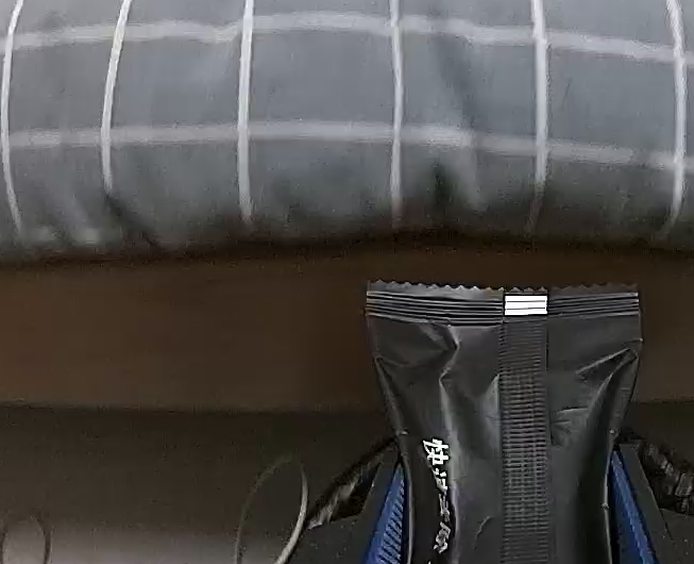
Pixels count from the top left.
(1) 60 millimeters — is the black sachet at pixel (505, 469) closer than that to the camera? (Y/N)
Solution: N
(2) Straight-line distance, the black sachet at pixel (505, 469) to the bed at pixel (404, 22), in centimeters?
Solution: 14.7
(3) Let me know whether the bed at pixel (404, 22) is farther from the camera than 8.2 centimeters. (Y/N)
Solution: Y
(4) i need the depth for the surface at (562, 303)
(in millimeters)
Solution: 129
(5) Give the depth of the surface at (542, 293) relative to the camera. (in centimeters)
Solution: 13.2
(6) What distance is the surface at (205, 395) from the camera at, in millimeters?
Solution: 397
